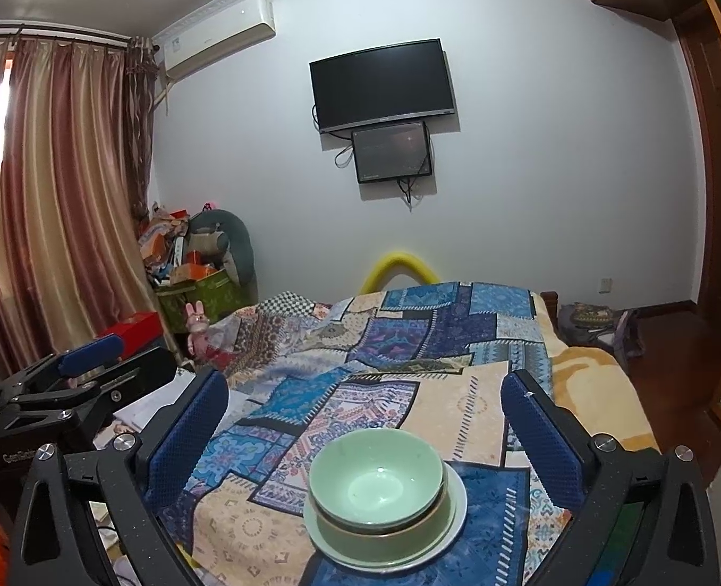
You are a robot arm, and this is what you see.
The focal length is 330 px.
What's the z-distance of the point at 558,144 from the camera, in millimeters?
1394 millimeters
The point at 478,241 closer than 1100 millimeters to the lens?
no
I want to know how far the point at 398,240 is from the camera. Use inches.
70.5 inches
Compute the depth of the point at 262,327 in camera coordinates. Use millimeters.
1237 millimeters
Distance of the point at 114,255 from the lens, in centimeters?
152.3 centimeters
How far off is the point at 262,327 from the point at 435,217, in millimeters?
1057 millimeters
